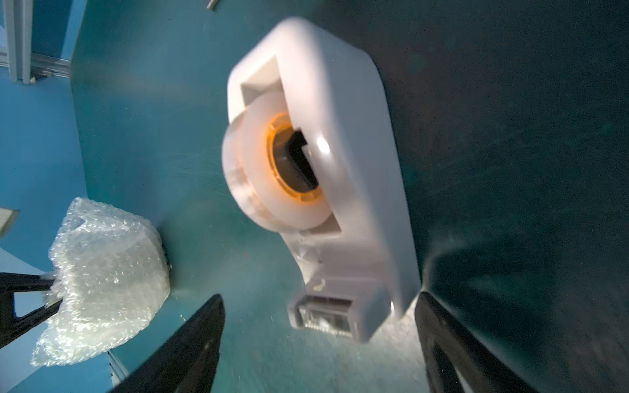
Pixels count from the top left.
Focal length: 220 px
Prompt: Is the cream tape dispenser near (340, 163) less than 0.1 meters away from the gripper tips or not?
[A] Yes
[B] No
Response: [A]

